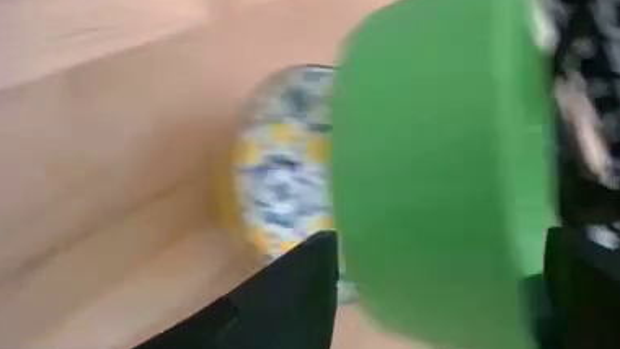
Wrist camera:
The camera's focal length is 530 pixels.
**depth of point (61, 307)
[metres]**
0.228m.

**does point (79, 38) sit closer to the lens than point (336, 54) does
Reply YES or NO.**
YES.

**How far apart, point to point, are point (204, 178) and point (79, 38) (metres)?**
0.085m.

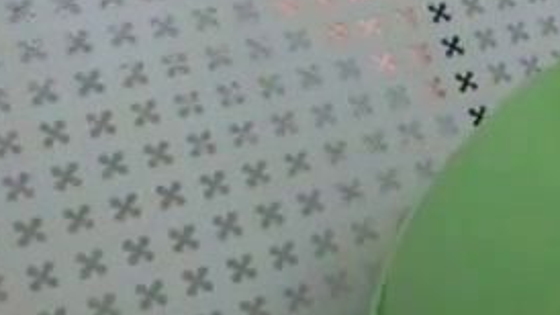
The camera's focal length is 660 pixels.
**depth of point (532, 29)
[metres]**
0.182m.

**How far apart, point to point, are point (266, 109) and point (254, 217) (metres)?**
0.027m.

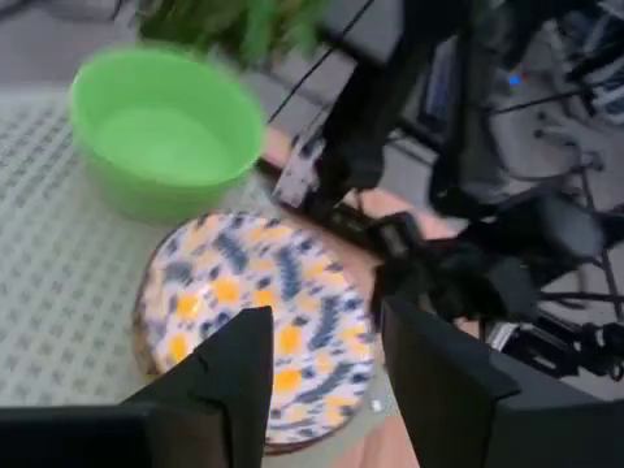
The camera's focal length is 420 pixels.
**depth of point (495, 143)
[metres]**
0.448m.

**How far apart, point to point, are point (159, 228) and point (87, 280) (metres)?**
0.055m.

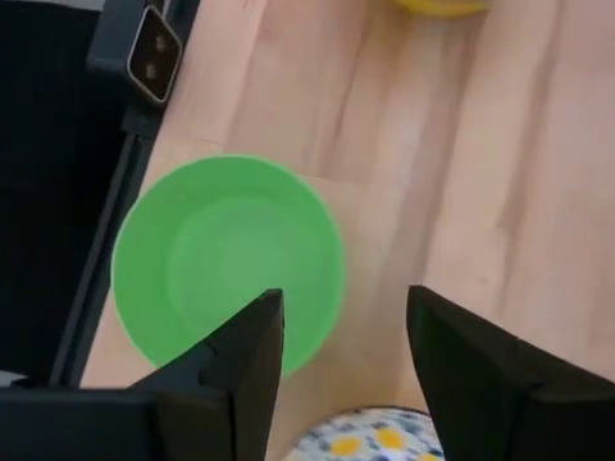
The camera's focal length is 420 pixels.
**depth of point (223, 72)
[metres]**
0.260m.

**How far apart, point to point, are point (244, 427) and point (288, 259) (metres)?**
0.171m.

